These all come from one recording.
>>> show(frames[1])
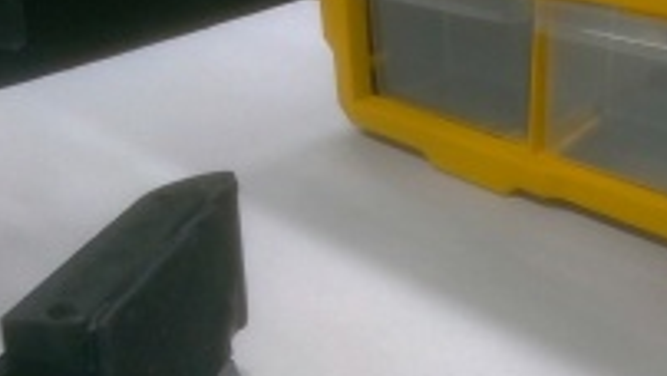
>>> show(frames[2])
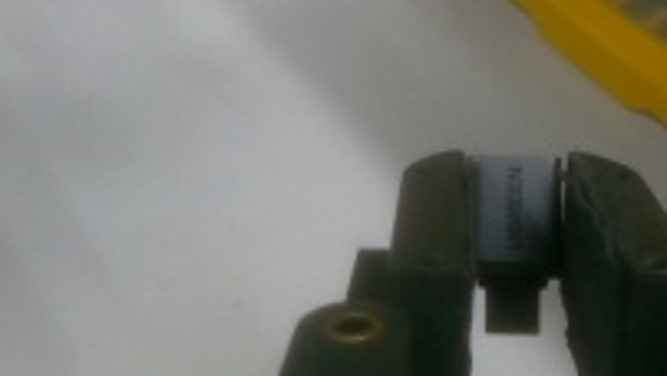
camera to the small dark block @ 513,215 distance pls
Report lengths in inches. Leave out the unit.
3.5
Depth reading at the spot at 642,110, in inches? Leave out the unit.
10.0
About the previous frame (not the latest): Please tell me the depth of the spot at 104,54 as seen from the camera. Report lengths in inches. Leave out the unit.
24.6
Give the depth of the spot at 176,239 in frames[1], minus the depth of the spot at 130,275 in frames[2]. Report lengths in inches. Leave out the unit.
-6.7
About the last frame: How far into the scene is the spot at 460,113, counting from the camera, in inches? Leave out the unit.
10.5
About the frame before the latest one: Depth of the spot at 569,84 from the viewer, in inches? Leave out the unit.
12.8
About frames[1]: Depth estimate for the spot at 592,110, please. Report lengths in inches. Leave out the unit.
12.7
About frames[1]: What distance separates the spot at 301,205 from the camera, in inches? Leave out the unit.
14.9
